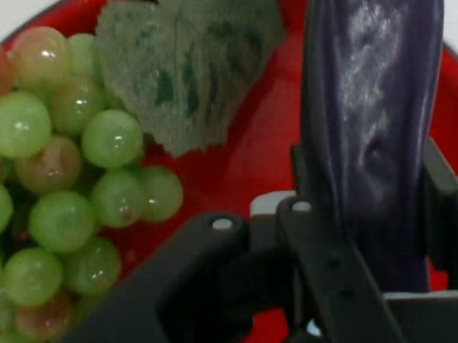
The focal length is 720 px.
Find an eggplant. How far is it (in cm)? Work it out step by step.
Position in the image: (374, 21)
Endpoints: (303, 72), (436, 79)
Size in the image = √((436 − 303)² + (79 − 72)²) = 133 px
Actual size ≈ 3.2 cm
Depth = focal length × actual size / size in the image = 720 × 3.2 / 133 = 17.3 cm
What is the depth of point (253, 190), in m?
0.291
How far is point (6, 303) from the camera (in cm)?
23.8
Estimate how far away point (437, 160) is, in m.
0.176
